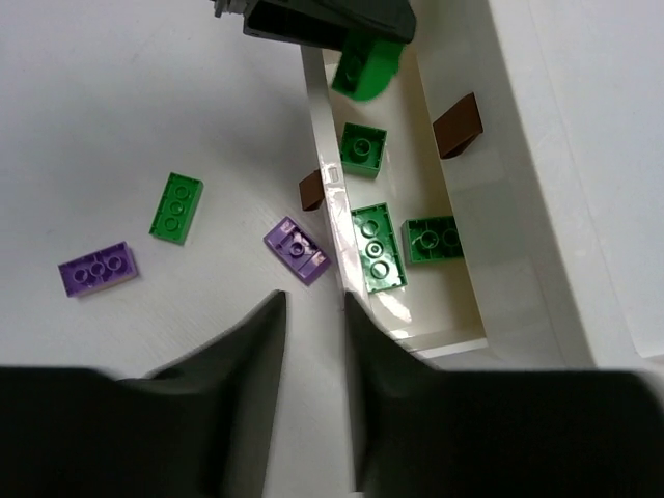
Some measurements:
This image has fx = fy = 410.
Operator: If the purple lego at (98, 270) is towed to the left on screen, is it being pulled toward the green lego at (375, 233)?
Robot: No.
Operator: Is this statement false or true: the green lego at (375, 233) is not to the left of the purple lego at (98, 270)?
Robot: True.
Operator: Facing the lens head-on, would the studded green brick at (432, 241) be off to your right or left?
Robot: Left.
